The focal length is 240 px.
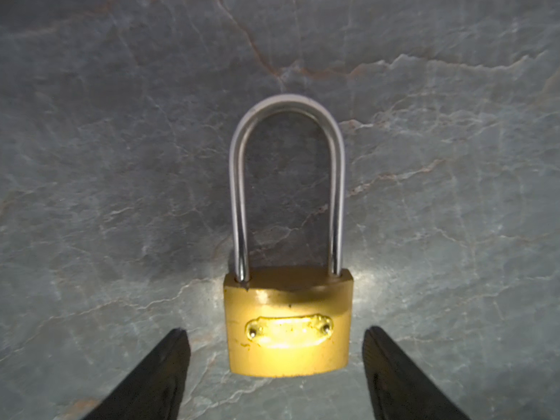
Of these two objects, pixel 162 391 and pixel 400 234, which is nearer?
pixel 162 391

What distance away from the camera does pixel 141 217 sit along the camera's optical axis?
0.11 meters

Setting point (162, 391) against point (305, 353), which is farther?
point (305, 353)

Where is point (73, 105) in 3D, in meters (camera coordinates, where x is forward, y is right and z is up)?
(0.092, -0.081, 0.038)

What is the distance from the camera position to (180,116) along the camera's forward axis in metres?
0.10

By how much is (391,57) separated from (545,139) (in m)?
0.08

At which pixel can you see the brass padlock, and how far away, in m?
(286, 310), 0.105 m

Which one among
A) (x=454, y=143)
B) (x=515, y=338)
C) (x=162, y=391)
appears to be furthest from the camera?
(x=515, y=338)

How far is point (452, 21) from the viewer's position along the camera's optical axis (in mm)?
93

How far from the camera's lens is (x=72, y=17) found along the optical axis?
8.4cm

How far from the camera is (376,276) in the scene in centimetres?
12.1

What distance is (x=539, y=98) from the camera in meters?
0.10

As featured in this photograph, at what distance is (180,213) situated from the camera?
0.349 ft

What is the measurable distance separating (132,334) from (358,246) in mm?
120

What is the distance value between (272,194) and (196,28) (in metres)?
0.07

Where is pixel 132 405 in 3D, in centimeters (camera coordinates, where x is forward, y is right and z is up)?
(6.0, -3.7, -4.6)

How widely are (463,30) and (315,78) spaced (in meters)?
0.06

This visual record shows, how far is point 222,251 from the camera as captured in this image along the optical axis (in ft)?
0.37
